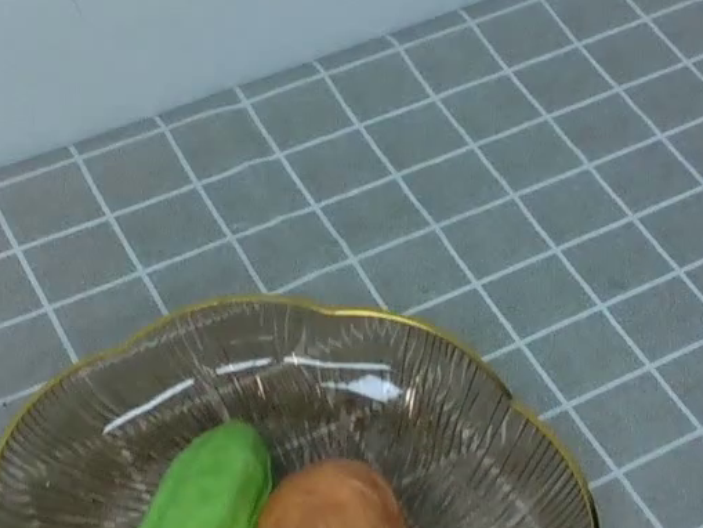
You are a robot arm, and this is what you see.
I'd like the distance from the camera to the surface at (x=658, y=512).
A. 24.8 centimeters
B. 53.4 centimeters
B
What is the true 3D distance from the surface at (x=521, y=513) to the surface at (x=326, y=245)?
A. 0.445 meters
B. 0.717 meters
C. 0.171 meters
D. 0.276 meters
C
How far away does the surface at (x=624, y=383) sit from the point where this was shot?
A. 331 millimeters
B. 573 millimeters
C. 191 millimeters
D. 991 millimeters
B
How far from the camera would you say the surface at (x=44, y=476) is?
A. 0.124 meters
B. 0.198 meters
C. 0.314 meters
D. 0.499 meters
D
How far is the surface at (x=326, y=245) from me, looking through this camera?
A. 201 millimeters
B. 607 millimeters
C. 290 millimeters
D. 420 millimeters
B
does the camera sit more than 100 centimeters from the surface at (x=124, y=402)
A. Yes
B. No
B
